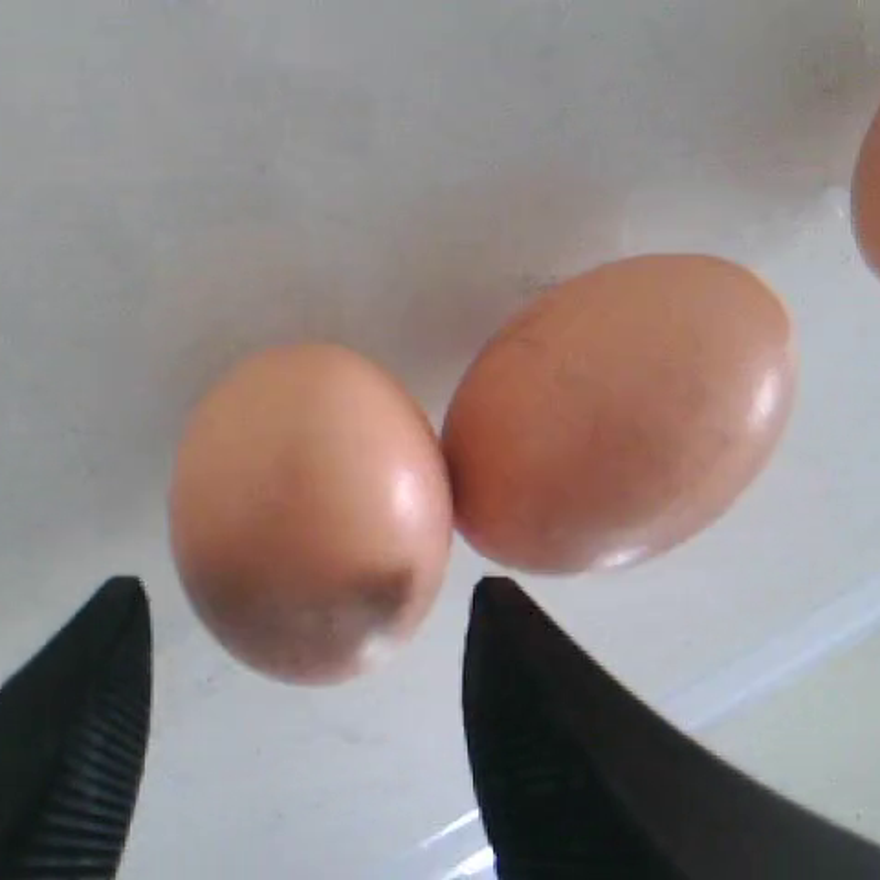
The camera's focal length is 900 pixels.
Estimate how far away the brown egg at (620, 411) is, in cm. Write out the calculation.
True size ≈ 4.4 cm
Endpoints: (596, 270), (646, 557)
Size in pixels = √((646 − 596)² + (557 − 270)²) = 291 px
Distance = focal length × true size ÷ size in pixels = 900 × 4.4 ÷ 291 = 13.6 cm
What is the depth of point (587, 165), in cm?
15.1
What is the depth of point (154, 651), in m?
0.182
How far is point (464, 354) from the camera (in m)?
0.164
